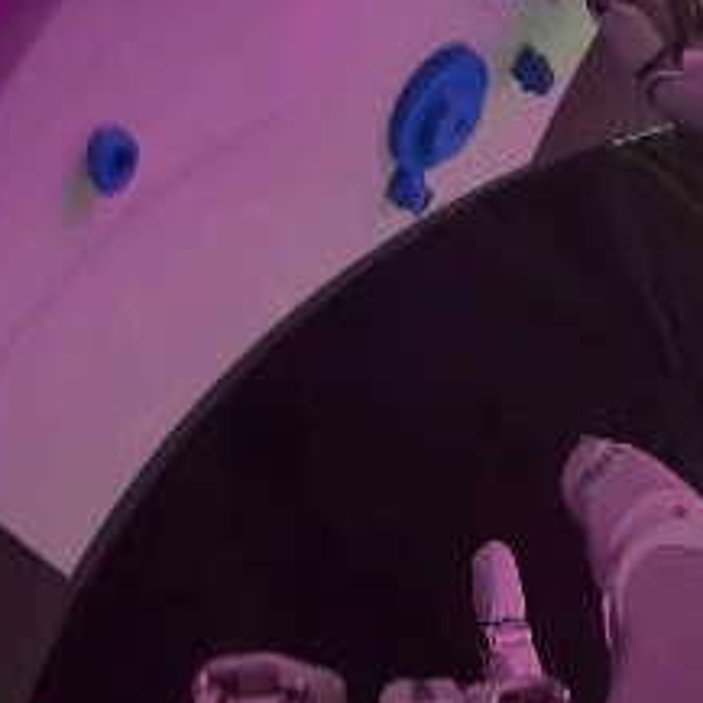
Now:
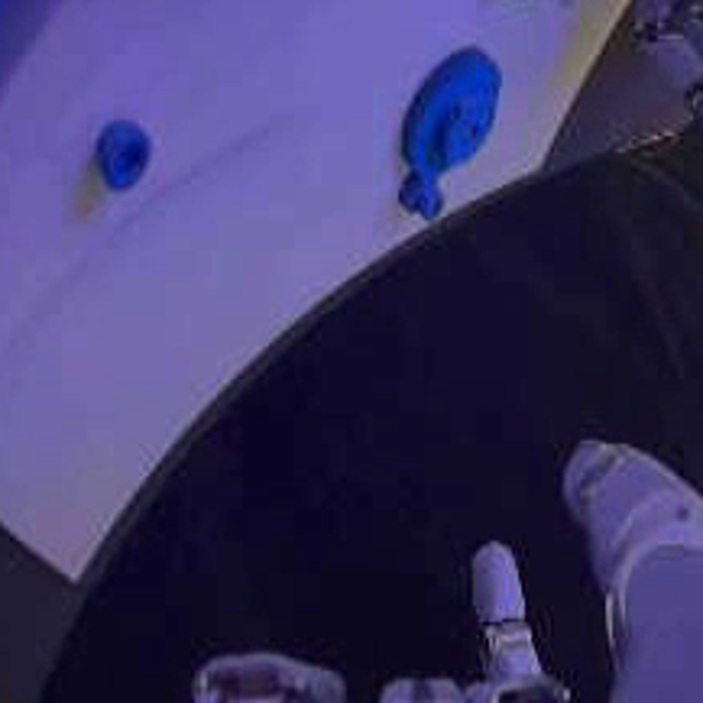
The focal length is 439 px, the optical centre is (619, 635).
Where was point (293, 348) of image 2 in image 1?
[283, 344]
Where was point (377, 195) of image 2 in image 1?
[364, 190]
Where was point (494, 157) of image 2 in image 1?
[482, 151]
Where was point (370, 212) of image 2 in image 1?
[359, 206]
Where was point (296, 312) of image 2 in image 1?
[286, 308]
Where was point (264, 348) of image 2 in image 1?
[254, 344]
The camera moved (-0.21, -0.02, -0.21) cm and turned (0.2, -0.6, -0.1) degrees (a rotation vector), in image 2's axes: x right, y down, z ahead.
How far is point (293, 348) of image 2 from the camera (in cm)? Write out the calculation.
In image 1: (283, 344)
Lens distortion: too large to triangulate
Estimated depth ~ 18.4 cm
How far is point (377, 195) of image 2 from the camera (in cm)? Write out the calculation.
In image 1: (364, 190)
Lens distortion: too large to triangulate
Estimated depth ~ 16.2 cm
